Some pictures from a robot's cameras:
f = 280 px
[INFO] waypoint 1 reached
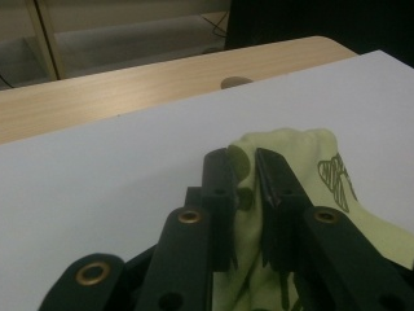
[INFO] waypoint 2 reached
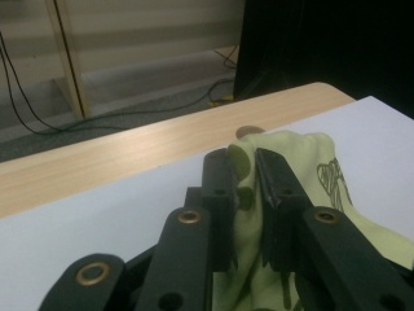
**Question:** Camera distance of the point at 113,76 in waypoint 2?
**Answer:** 174.8 centimeters

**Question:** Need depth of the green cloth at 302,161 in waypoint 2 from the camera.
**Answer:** 13.8 centimeters

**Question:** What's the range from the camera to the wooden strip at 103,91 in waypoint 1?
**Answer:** 29.4 centimeters

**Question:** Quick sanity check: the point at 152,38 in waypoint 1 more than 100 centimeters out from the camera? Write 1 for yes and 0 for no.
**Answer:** 1

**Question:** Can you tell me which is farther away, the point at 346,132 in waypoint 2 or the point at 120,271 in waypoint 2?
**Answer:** The point at 346,132 in waypoint 2

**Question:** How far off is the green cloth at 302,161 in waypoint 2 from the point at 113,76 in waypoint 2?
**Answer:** 179.6 centimeters

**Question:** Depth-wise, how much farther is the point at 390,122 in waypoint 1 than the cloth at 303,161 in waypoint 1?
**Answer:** 15.3 centimeters

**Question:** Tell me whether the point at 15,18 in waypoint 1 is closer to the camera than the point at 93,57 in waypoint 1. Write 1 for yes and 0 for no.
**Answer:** 1

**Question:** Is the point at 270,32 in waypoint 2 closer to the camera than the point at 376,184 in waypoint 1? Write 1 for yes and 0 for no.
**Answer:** 0

